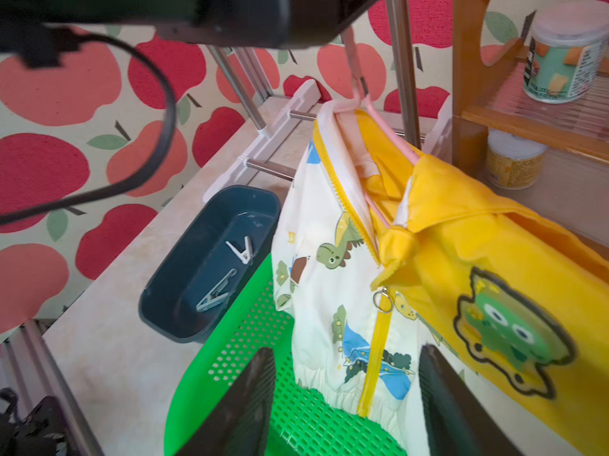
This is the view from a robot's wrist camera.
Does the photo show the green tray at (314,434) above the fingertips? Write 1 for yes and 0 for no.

0

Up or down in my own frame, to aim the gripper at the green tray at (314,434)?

down

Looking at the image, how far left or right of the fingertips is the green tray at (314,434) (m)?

0.035 left

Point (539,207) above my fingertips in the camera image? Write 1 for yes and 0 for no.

1

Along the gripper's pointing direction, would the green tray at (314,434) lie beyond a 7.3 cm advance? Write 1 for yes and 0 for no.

1

